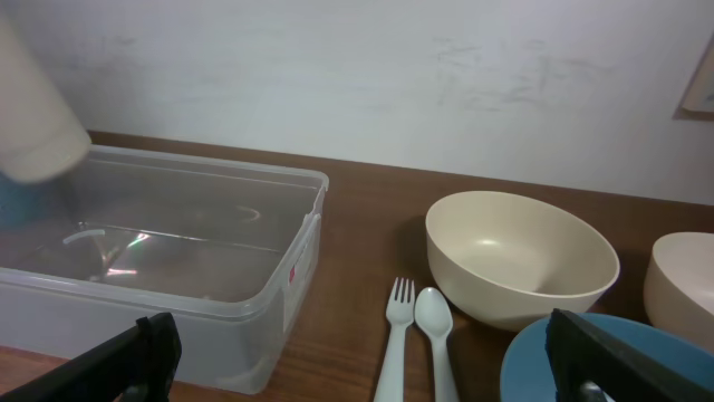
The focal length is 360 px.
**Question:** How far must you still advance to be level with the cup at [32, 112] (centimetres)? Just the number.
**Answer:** 20.5

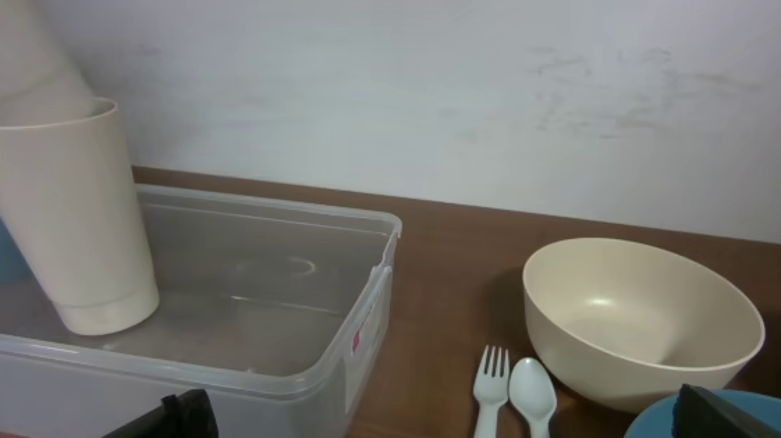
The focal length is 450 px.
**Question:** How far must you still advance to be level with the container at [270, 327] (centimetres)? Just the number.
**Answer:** 24.7

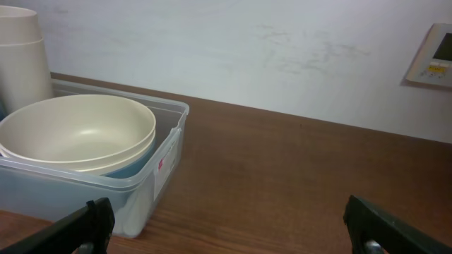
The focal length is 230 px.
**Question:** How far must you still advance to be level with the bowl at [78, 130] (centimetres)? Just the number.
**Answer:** 24.2

